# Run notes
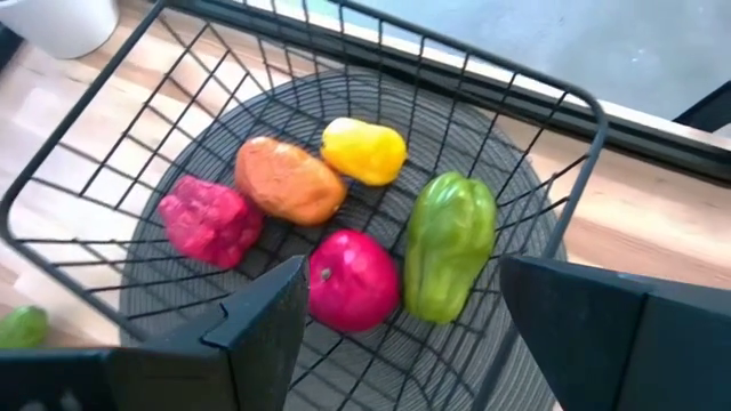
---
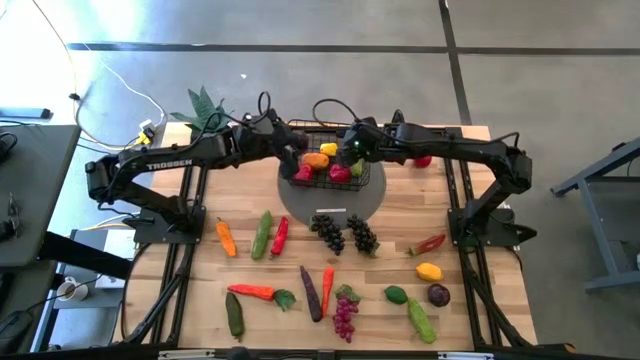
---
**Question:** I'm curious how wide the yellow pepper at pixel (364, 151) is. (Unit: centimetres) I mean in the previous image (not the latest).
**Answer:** around 4.4 centimeters

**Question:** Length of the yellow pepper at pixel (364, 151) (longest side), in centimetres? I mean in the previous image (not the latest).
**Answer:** around 6.7 centimeters

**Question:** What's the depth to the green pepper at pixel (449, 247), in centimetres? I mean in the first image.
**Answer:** around 23.8 centimeters

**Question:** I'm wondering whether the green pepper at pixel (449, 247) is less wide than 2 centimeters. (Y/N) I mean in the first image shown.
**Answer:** N

